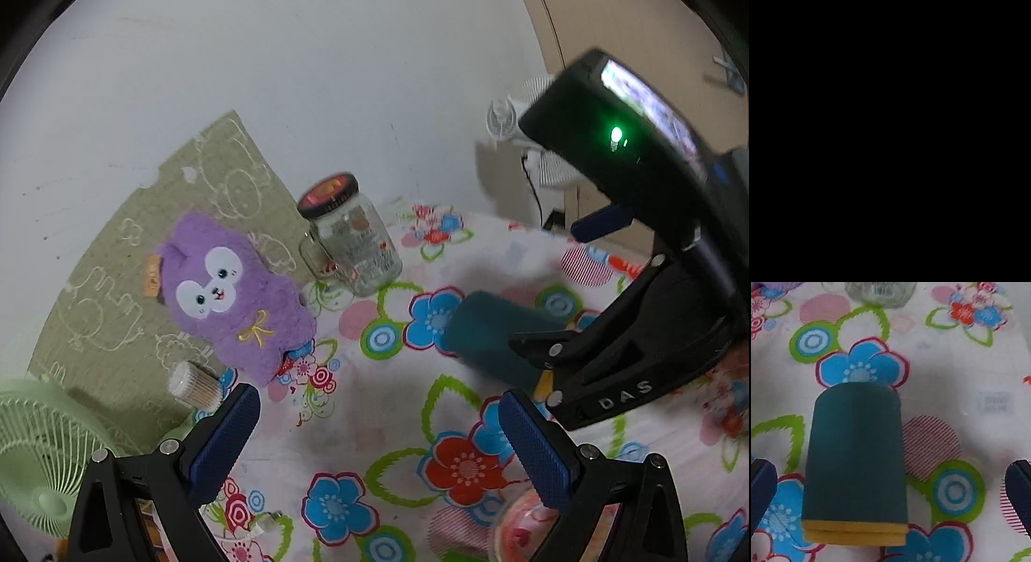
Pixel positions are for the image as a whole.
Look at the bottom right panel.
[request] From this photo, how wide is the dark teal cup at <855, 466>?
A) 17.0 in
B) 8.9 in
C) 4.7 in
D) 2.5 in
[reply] D
